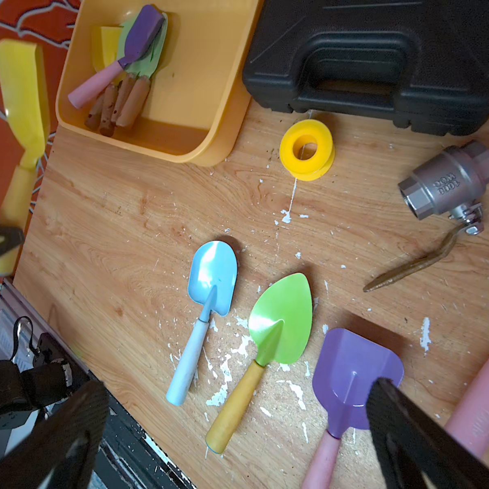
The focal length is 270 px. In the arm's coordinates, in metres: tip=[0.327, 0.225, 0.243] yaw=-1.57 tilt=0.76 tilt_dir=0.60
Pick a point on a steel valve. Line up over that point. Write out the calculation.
Steel valve: pixel (448, 185)
Spot straight below the gripper: (341, 318)
Gap right in the image ≈ 0.095 m
Gap up in the image ≈ 0.110 m
Image right, in the arm's axes = (cos(yaw), sin(yaw)) = (cos(-1.57), sin(-1.57)) = (0.001, -1.000)
Image up, in the arm's axes = (-sin(yaw), cos(yaw)) = (1.000, 0.001)
Move = gap right × image right + gap up × image up = 0.095 × (0.001, -1.000) + 0.110 × (1.000, 0.001) = (0.110, -0.095) m
New position = tip + move = (0.327, 0.225) + (0.110, -0.095) = (0.437, 0.130) m
Distance to move = √(0.110² + (-0.095)²) = 0.145 m
Lined up before moving (within 0.02 m)? 0.145 ≥ 0.02, so no
